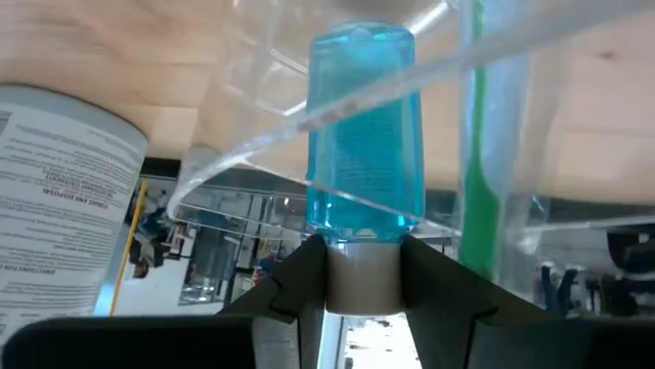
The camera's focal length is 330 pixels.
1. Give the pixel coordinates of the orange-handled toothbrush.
Orange-handled toothbrush not found.
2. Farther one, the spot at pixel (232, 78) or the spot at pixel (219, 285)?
spot at pixel (219, 285)
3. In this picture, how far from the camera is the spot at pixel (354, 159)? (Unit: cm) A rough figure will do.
9
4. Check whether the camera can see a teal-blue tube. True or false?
True.
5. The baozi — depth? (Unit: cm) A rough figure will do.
Not found.
